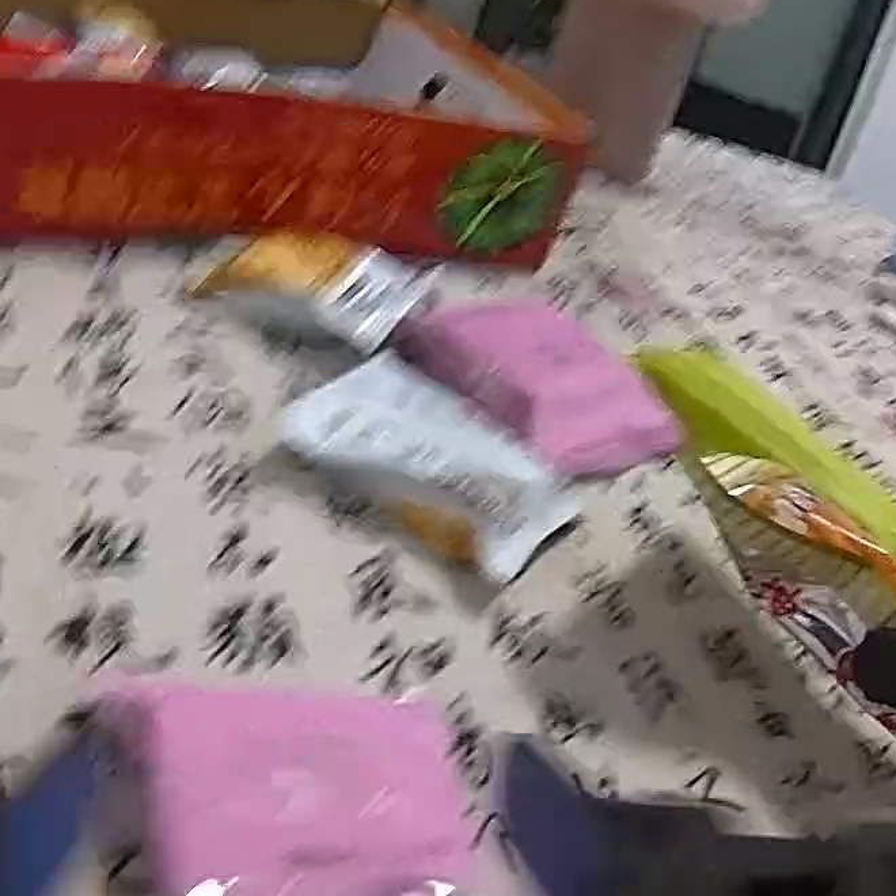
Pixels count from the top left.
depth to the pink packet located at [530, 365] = 317 mm.
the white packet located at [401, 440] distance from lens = 278 mm.
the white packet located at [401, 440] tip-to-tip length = 76 mm.
